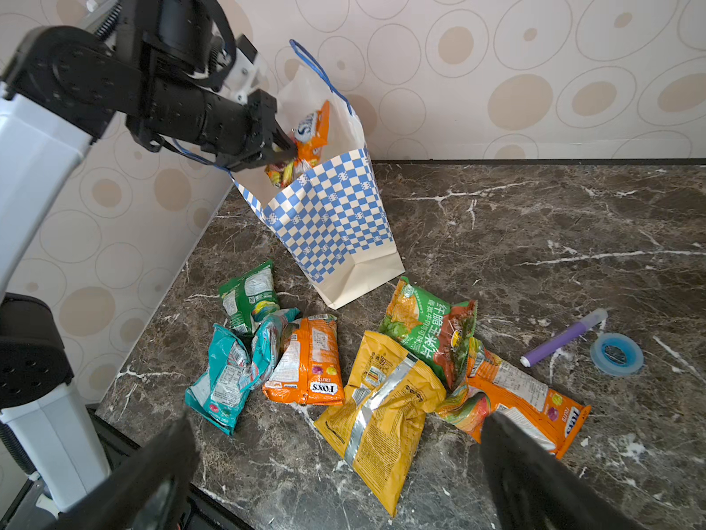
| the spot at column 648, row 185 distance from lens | 52.4 cm |
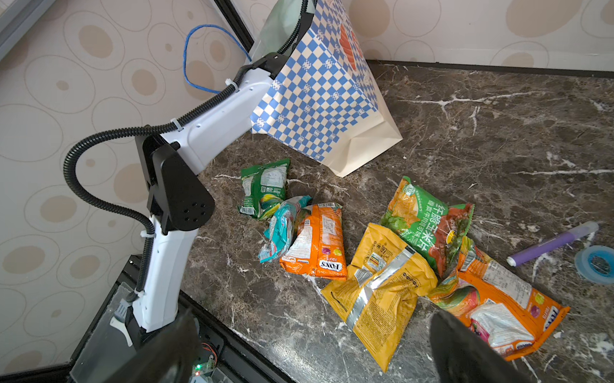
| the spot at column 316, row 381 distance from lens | 43.3 cm |
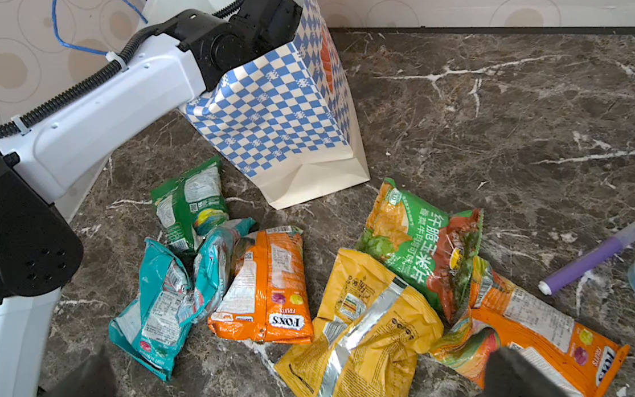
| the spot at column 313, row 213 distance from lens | 58.4 cm |
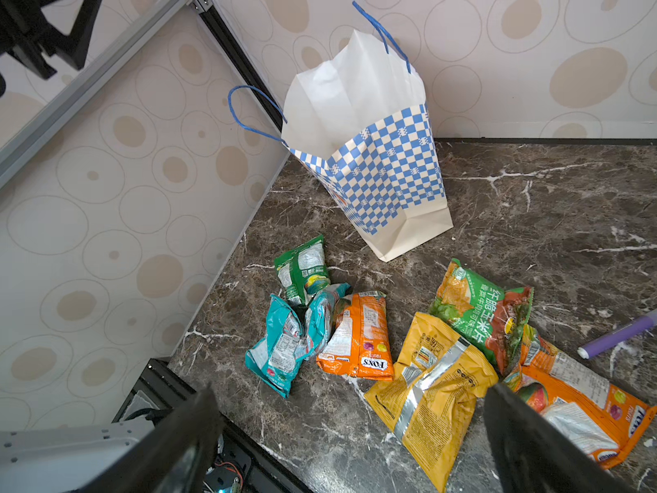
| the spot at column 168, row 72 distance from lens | 66.2 cm |
